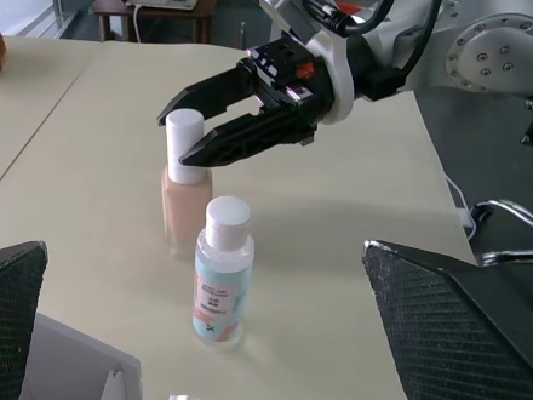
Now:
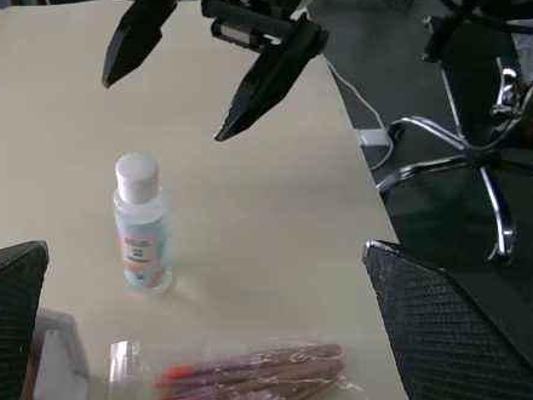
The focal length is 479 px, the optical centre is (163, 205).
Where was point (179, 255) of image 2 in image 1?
[253, 311]
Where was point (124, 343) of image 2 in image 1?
[183, 397]
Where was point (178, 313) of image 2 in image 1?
[246, 375]
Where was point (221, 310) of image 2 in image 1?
[293, 380]
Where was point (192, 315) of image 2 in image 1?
[260, 380]
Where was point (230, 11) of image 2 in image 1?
moved
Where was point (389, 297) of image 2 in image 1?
on the gripper
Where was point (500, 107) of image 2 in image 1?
out of view
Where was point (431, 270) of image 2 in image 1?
on the gripper
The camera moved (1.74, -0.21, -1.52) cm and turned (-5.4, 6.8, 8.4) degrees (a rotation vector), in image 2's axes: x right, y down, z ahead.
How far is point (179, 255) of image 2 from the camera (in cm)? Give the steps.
In image 1: (253, 311)
Lens distortion: small
Without the rotation = (253, 311) rotated by (5.4, -6.8, -8.4) degrees = (205, 254)
Shift in x = 205 - 179 = 26 px
Pixels from centre = 205 - 163 = 42 px
Depth = (focal length × move right - pixels from centre × move ahead) / shift = (479 × 1.74 - 42 × (-1.52)) / 26 = (833.46 - (-63.84)) / 26 = 897.3 / 26 = 34.5 cm
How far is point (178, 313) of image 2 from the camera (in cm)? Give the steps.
In image 1: (246, 375)
Lens distortion: small
Without the rotation = (246, 375) rotated by (5.4, -6.8, -8.4) degrees = (207, 314)
Shift in x = 207 - 178 = 29 px
Pixels from centre = 207 - 163 = 44 px
Depth = (focal length × move right - pixels from centre × move ahead) / shift = (479 × 1.74 - 44 × (-1.52)) / 29 = (833.46 - (-66.88)) / 29 = 900.34 / 29 = 31.0 cm
